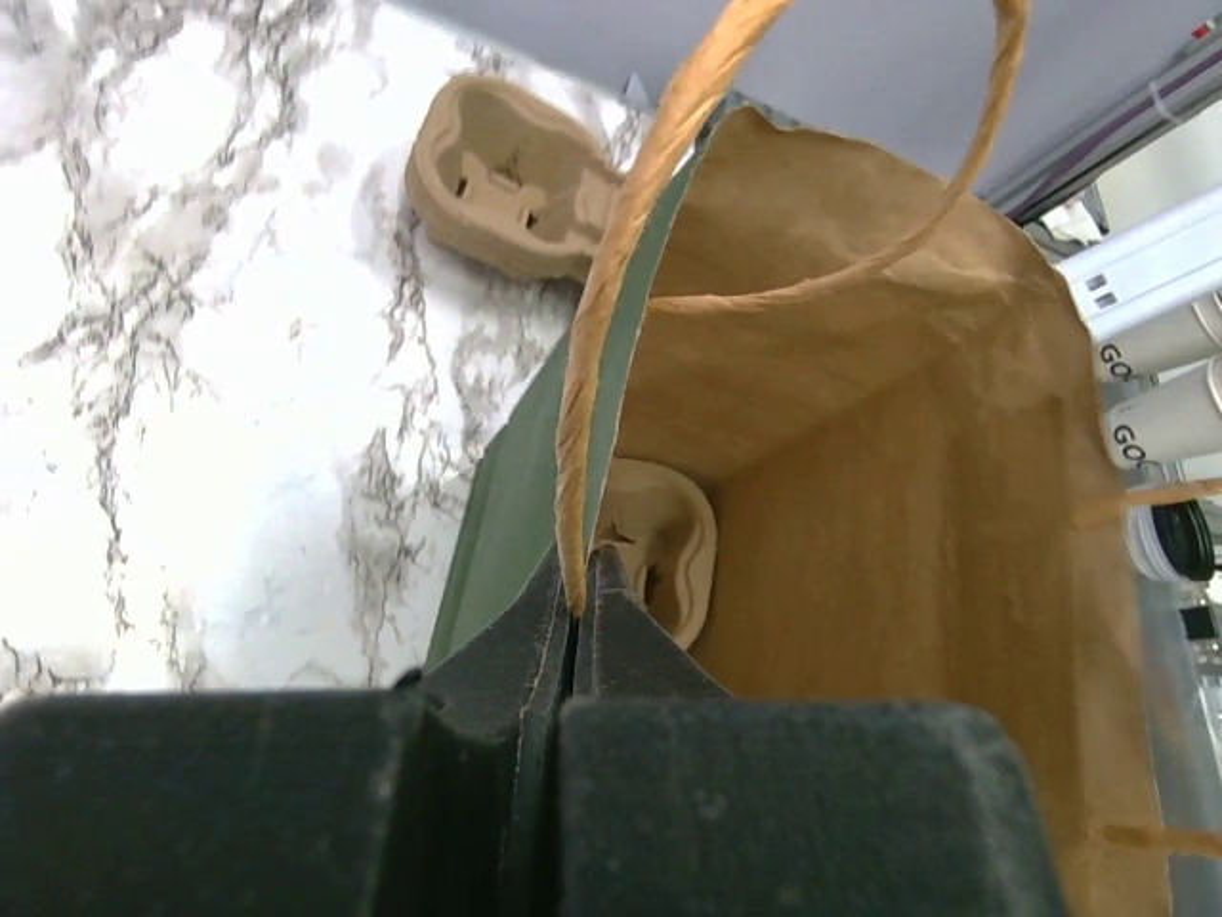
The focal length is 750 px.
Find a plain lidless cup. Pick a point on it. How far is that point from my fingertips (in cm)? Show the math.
Where the fingertips would meet: at (584, 562), depth ≈ 14.9 cm
Plain lidless cup: at (1173, 421), depth ≈ 67.8 cm
Ahead = object depth − fingertip depth = 67.8 − 14.9 = 52.9 cm
Right of the fingertips ≈ 51.7 cm
Down from the fingertips ≈ -6.1 cm
Total distance = √(ahead² + right² + down²) = √(52.9² + 51.7² + (-6.1)²) = 74.2 cm
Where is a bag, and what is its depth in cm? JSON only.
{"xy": [978, 572], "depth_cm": 24.5}
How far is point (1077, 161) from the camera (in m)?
0.64
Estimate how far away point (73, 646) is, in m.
0.30
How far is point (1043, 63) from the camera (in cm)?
58.2
